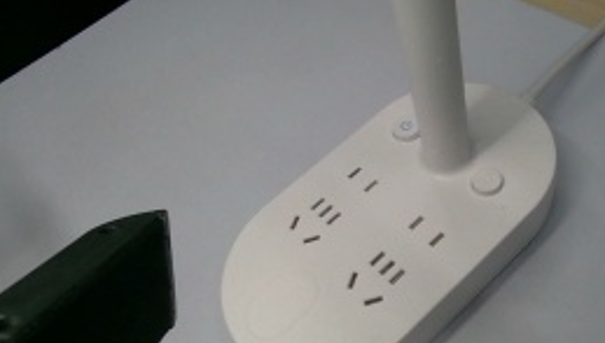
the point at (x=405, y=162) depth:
24.4 cm.
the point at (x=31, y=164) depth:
39.3 cm.
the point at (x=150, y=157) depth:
35.5 cm.
